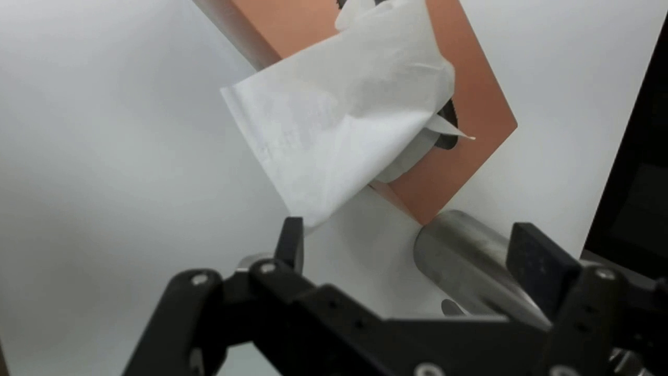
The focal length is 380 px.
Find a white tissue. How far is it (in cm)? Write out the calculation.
Pixel: (338, 125)
Edges: (259, 162), (438, 49)
Size in pixels = √((438 − 259)² + (162 − 49)²) = 212 px
Actual size ≈ 9.5 cm
Distance = focal length × actual size ÷ size in pixels = 380 × 9.5 ÷ 212 = 17.0 cm
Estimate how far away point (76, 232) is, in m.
0.315
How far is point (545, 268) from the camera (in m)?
0.133
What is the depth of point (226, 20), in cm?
25.0
